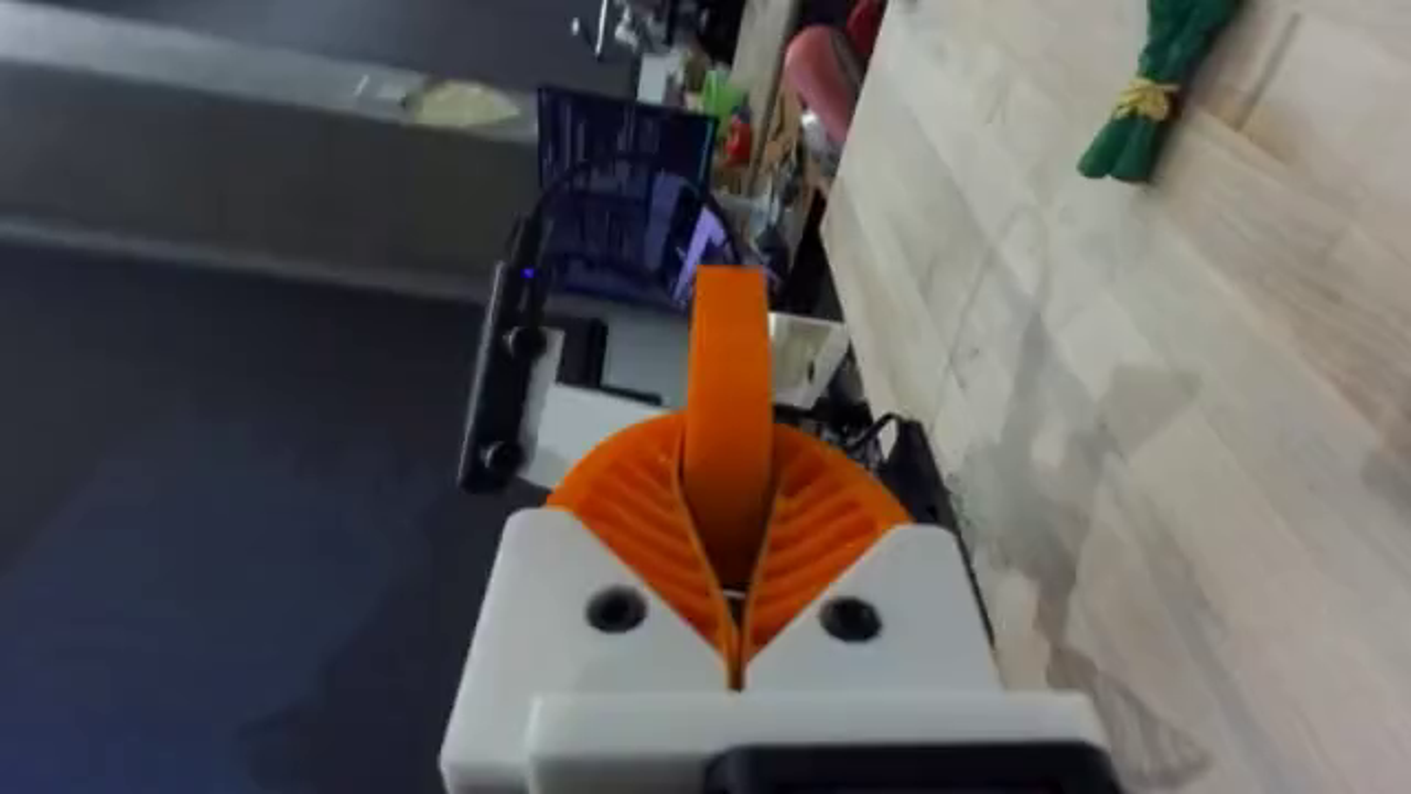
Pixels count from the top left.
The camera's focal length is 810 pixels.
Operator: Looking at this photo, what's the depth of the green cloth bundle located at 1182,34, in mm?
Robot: 343 mm, roughly.
